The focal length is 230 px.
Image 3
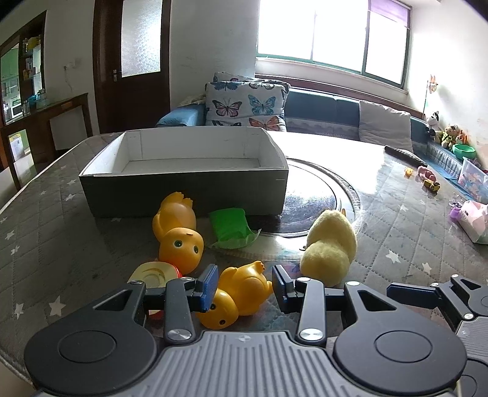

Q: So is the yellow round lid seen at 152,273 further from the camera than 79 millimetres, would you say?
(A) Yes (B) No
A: A
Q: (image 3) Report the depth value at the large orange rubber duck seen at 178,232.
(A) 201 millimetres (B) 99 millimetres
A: A
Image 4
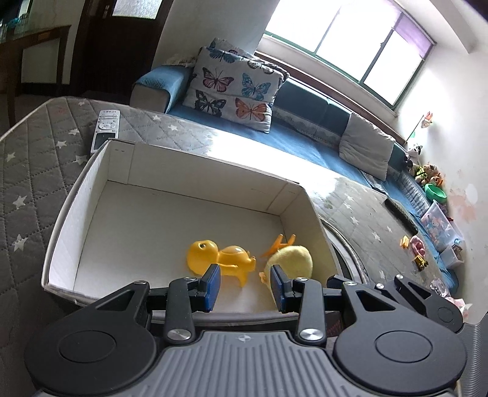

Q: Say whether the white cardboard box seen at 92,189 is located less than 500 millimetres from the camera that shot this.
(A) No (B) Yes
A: B
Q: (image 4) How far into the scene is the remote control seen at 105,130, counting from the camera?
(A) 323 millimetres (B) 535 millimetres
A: A
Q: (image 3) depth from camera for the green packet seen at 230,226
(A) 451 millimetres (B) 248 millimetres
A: B
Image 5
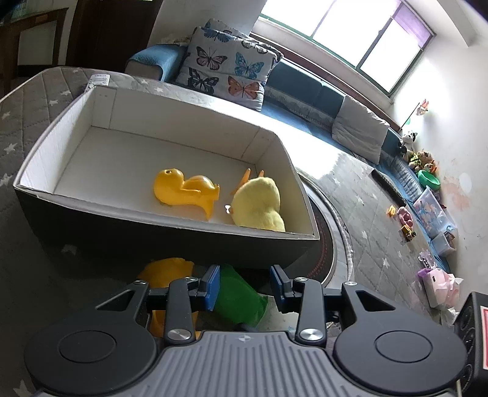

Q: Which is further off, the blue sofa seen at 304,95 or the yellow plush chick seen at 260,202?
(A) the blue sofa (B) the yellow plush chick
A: A
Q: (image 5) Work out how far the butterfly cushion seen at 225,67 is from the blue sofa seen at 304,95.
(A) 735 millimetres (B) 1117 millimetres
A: A
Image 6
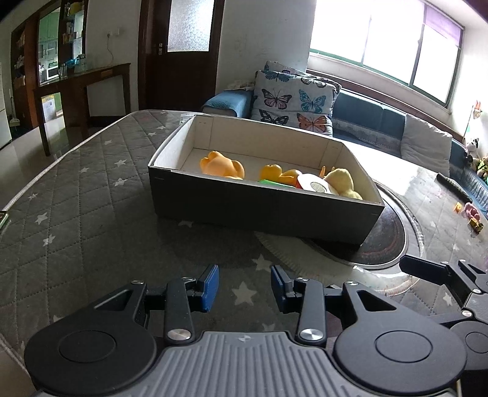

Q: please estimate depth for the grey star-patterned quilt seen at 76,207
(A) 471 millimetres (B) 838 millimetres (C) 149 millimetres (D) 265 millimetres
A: D
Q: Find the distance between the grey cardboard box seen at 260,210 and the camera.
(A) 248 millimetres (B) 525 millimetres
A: A
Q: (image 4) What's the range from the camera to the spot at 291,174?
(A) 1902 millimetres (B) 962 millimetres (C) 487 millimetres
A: C
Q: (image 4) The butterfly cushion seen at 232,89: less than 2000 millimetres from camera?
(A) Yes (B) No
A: A
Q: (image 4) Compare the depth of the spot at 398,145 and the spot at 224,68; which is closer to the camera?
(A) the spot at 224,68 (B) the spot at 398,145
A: A
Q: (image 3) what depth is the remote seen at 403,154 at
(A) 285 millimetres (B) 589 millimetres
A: B
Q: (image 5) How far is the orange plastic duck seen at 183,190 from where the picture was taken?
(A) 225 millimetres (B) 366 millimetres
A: A
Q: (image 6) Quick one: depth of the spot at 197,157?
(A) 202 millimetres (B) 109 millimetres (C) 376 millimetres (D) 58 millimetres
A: C
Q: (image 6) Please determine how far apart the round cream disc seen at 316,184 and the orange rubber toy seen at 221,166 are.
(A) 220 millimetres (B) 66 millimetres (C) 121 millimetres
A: C
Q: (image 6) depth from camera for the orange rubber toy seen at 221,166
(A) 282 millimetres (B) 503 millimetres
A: A
